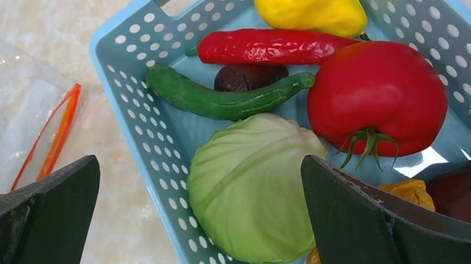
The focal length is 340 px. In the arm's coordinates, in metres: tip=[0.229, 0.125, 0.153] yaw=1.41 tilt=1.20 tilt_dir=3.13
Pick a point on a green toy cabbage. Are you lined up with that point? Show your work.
Green toy cabbage: pixel (246, 198)
Going straight down, the gripper lands at: (235, 176)
Gap right in the picture ~ 0.006 m
Gap up in the picture ~ -0.013 m
Picture right, in the arm's axes = (cos(yaw), sin(yaw)) = (cos(1.41), sin(1.41)) = (0.160, 0.987)
Picture up, in the arm's axes = (-sin(yaw), cos(yaw)) = (-0.987, 0.160)
Move = gap right * picture right + gap up * picture up = 0.006 * (0.160, 0.987) + (-0.013) * (-0.987, 0.160) = (0.014, 0.004) m
Target = tip + move = (0.229, 0.125) + (0.014, 0.004) = (0.243, 0.129) m
Length of the move = sqrt(0.014**2 + 0.004**2) = 0.015 m
Lined up (within 0.02 m)? 0.015 < 0.02, so yes
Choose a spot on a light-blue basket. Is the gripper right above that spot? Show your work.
Light-blue basket: pixel (419, 16)
Going straight down, the gripper lands at: (235, 176)
Gap right in the picture ~ 0.116 m
Gap up in the picture ~ 0.099 m
Picture right, in the arm's axes = (cos(yaw), sin(yaw)) = (cos(1.41), sin(1.41)) = (0.160, 0.987)
Picture up, in the arm's axes = (-sin(yaw), cos(yaw)) = (-0.987, 0.160)
Move = gap right * picture right + gap up * picture up = 0.116 * (0.160, 0.987) + 0.099 * (-0.987, 0.160) = (-0.079, 0.130) m
Target = tip + move = (0.229, 0.125) + (-0.079, 0.130) = (0.150, 0.255) m
Length of the move = sqrt((-0.079)**2 + 0.130**2) = 0.152 m
Lined up (within 0.02 m)? 0.152 >= 0.02, so no
